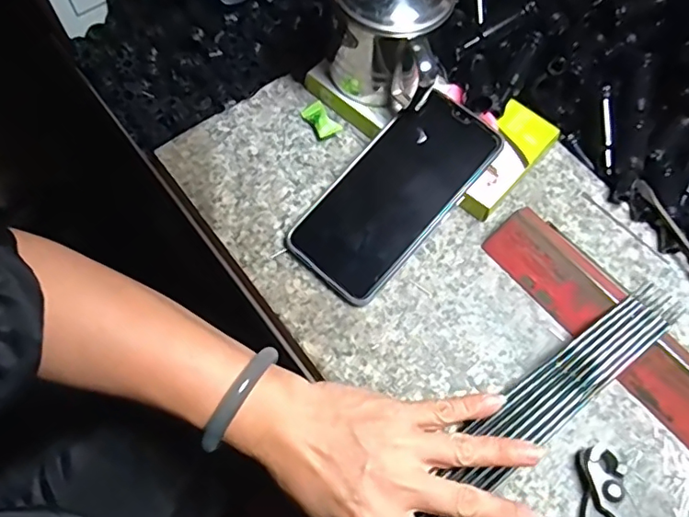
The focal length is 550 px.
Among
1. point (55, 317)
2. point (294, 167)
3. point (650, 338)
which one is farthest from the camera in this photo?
point (294, 167)

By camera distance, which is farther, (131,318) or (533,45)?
(533,45)

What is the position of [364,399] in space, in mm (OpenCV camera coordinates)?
(12, 84, 324)

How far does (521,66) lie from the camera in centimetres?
41.6

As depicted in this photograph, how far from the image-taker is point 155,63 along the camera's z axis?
17.58 inches

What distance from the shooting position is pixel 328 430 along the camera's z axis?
0.31 m

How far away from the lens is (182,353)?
0.30 m

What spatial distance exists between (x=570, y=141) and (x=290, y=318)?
0.27 meters

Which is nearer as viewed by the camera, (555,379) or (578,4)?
(555,379)

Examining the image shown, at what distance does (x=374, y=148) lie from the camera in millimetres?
393

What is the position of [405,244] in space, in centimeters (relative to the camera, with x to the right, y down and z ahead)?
(4.0, -1.0, 36.7)

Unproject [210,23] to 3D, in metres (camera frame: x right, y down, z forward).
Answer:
(-0.114, -0.198, 0.457)

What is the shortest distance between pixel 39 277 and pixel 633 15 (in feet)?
1.47

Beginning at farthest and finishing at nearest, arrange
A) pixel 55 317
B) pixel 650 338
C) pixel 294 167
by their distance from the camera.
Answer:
pixel 294 167 > pixel 650 338 > pixel 55 317

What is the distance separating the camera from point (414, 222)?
0.37m

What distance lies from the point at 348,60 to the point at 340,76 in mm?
16

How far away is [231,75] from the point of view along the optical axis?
1.498ft

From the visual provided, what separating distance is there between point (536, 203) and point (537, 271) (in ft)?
0.21

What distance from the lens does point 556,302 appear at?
1.220 feet

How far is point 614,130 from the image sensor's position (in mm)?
417

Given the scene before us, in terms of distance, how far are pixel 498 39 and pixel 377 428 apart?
29.8cm

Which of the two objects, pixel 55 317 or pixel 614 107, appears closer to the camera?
pixel 55 317

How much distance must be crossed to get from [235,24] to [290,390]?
1.046 ft
